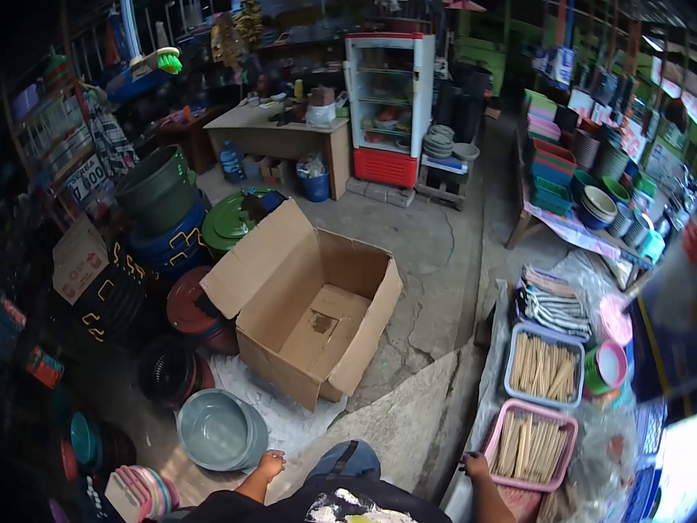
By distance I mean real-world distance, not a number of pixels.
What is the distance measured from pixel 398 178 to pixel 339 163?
0.51 meters

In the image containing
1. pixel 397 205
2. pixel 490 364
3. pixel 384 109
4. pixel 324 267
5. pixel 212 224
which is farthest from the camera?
pixel 397 205

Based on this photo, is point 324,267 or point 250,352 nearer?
point 250,352

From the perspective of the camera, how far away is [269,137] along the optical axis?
215.3 cm

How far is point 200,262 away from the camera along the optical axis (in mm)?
1364

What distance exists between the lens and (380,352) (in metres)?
1.47

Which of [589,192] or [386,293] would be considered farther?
[589,192]

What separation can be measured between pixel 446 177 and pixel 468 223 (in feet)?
1.65

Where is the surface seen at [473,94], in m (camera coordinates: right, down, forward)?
(1.098, -1.510, 1.876)

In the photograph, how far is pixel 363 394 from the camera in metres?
1.35

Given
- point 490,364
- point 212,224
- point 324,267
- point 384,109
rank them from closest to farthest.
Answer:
point 490,364 < point 212,224 < point 324,267 < point 384,109

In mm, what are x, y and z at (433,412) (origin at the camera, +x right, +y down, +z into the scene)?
(451, 821, 1242)

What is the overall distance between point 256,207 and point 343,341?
2.944 ft

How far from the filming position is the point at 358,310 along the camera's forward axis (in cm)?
162.8

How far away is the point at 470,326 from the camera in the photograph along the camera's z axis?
5.202ft

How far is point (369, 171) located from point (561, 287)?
173.6cm

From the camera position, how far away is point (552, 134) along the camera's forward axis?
173.1 cm

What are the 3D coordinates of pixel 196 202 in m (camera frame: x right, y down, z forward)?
(-0.833, -0.320, 1.278)

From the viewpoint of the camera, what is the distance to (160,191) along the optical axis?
38.24 inches

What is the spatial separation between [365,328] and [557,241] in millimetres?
1919

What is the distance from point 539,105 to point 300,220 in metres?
2.46

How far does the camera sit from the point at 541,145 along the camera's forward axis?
1.50m

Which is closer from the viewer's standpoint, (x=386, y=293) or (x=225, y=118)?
(x=386, y=293)
